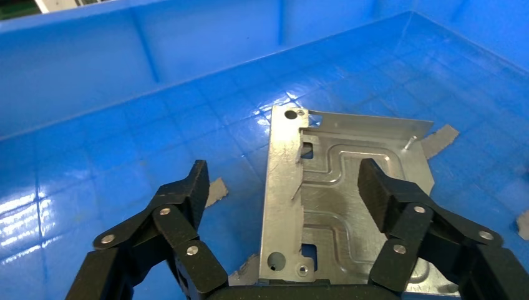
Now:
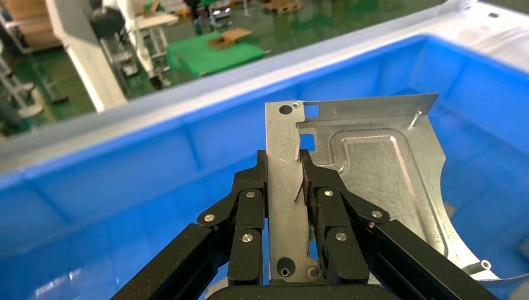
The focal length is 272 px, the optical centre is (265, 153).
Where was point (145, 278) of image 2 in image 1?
on the gripper
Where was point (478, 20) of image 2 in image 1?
out of view
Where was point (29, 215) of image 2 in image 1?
out of view
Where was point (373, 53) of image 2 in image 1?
out of view
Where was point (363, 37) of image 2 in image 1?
out of view
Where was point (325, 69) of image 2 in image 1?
out of view
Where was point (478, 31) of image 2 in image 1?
out of view
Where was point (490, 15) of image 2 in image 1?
out of view
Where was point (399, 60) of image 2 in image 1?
out of view
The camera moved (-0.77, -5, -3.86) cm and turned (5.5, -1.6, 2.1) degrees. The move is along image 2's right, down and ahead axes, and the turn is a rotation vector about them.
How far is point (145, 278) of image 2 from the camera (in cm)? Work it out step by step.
Same point in image 1: it moves with the camera, so can't triangulate
Depth by eye ≈ 8.2 cm
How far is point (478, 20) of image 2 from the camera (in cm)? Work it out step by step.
Same point in image 1: out of view, so can't triangulate
Depth by eye ≈ 47.9 cm
